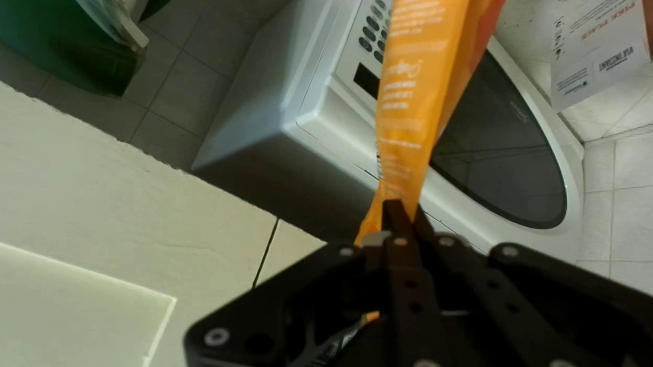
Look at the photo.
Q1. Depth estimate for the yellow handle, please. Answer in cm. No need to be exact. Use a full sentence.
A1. The camera can't see the yellow handle from here.

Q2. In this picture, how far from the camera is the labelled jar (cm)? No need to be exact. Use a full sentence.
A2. I can't tell, because I don't see any labelled jar.

